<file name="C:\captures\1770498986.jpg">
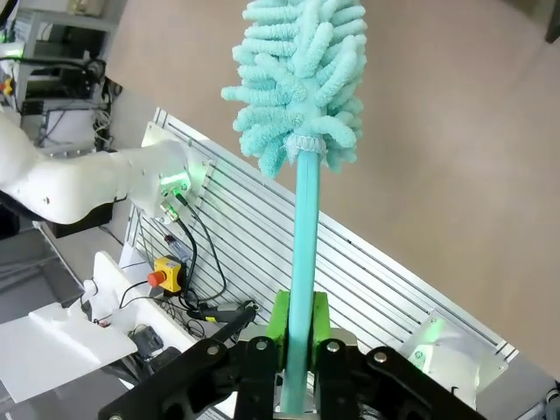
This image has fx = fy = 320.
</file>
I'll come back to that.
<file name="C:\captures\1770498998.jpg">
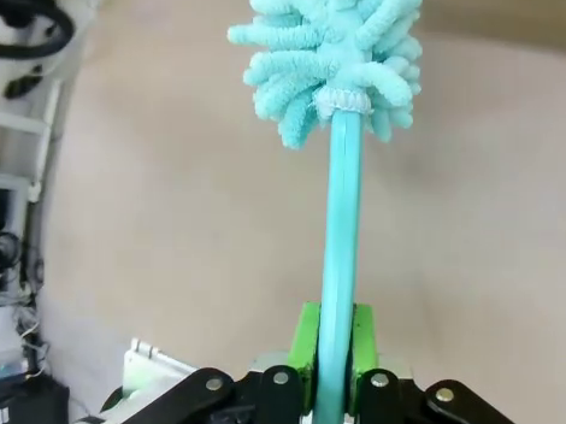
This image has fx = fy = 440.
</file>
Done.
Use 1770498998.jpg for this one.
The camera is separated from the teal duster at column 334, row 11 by 12.9 centimetres.
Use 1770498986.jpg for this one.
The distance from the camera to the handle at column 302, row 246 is 13.2 centimetres.
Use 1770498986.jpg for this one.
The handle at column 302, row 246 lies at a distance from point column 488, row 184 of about 35.0 centimetres.
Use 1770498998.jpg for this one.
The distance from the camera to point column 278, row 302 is 46.2 centimetres.
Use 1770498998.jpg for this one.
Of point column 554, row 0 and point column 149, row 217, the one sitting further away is point column 149, row 217.
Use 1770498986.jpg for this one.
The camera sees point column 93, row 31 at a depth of 159.2 centimetres.
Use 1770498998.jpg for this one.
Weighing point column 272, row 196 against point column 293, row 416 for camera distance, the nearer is point column 293, row 416.
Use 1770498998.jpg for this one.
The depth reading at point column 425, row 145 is 40.7 centimetres.
